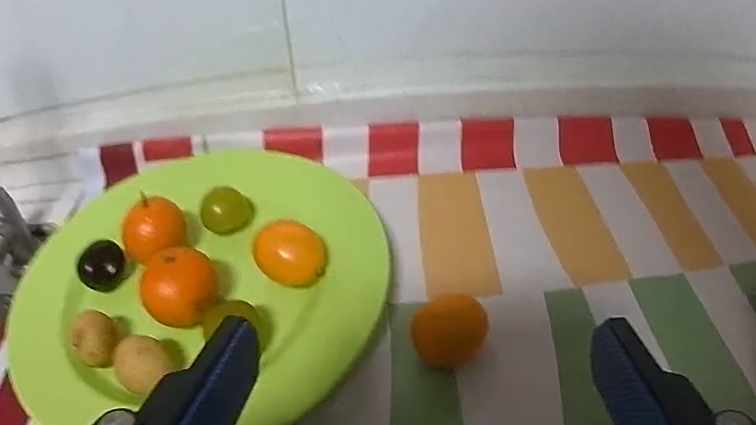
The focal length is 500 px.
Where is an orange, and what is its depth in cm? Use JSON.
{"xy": [448, 329], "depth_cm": 19.9}
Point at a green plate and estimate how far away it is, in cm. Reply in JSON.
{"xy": [341, 345], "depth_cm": 19.8}
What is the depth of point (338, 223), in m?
0.263
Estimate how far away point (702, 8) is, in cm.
32.2
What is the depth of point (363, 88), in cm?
33.3
